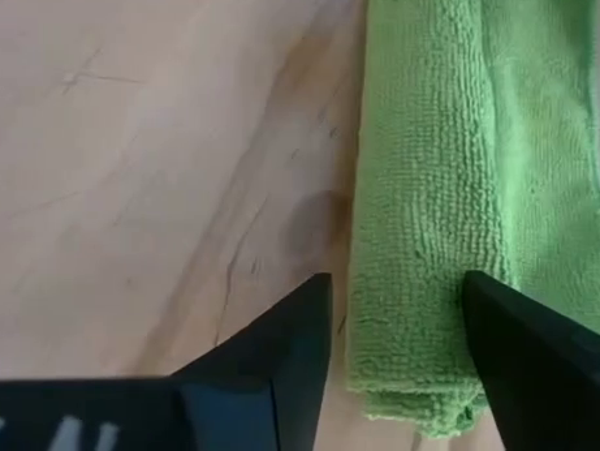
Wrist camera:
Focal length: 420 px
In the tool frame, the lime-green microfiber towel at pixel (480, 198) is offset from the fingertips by 0.022 m right, 0.020 m up and 0.015 m forward.
